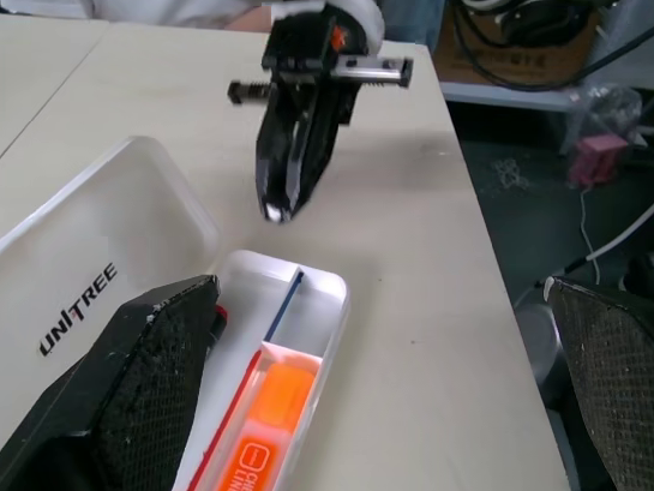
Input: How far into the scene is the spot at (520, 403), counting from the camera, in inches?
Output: 10.2 inches.
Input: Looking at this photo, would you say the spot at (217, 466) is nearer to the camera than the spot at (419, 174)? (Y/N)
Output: Y.
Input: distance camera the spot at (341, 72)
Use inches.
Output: 9.9 inches.
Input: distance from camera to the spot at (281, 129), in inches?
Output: 10.4 inches.
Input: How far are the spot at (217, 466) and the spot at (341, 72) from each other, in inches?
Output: 8.0 inches.
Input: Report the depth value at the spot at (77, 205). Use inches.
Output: 8.7 inches.
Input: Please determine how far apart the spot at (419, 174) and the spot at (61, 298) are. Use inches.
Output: 11.3 inches.
